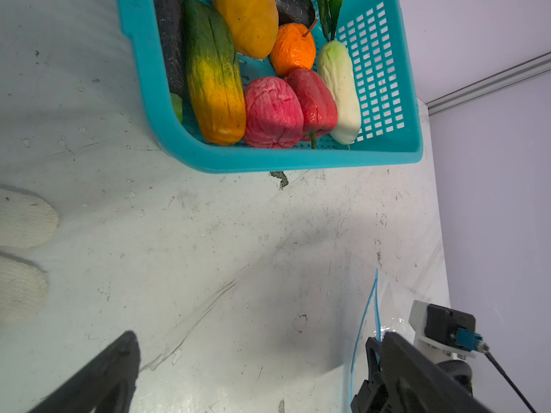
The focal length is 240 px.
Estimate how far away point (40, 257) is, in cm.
16.1
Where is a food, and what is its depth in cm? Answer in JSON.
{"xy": [273, 106], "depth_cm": 22.0}
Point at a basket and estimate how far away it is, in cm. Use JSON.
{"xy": [371, 34], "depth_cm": 34.7}
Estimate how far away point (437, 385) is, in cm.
6.7
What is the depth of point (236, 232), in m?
0.25
